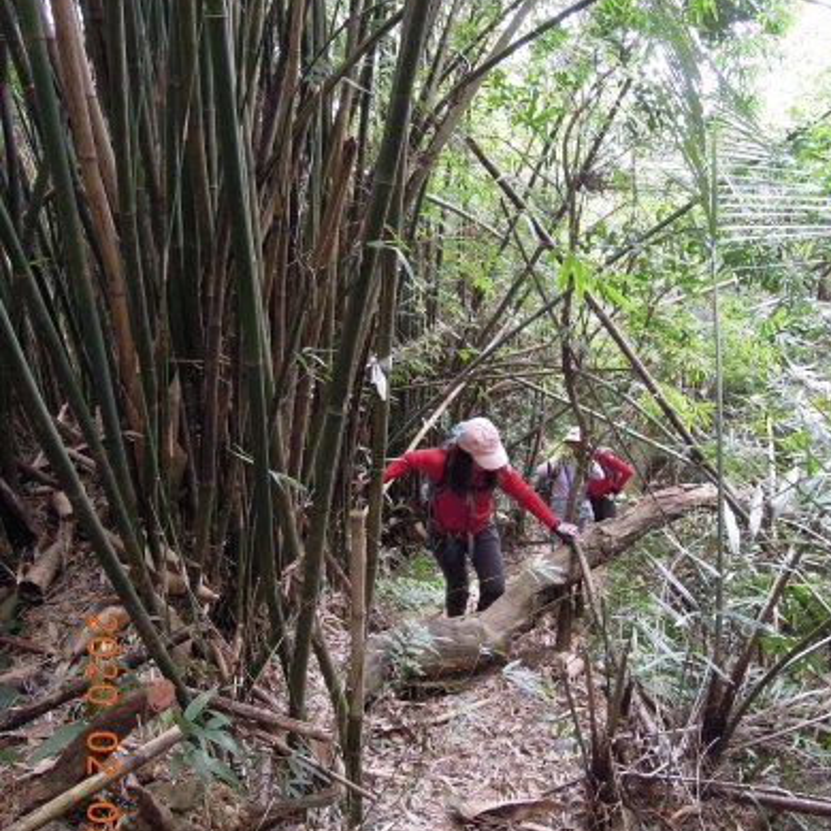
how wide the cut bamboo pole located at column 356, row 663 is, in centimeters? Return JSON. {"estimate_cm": 5}
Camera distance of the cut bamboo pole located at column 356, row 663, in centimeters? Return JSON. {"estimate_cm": 341}
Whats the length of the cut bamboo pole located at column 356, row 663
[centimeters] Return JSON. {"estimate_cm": 128}
